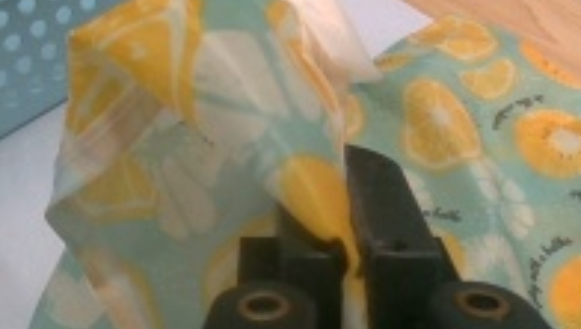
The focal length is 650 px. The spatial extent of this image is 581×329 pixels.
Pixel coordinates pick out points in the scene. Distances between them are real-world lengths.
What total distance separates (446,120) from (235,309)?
243mm

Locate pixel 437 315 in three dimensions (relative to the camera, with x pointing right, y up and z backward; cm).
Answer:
(1.6, -1.6, -7.0)

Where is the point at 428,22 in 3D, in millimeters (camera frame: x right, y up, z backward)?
(82, 85, -386)

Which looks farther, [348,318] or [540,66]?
[540,66]

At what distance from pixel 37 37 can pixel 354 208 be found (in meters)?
0.29

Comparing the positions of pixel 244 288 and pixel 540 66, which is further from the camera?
pixel 540 66

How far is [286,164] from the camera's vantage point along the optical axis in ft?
0.30

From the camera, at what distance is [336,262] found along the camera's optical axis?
0.08 m

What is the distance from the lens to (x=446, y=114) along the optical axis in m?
0.30

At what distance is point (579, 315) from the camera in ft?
0.85

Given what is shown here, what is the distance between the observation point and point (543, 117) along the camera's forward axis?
1.037 ft

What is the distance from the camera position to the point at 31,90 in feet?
1.15

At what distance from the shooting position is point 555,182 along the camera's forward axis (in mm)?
290

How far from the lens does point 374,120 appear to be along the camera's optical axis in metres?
0.31

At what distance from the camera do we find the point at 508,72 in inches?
12.97

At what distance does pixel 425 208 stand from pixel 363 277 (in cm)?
20.5

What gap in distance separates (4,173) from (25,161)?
0.01 m

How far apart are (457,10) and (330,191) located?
356 mm

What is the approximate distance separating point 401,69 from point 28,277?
20.5 centimetres

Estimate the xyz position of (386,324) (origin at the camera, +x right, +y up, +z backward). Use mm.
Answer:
(12, -19, -78)
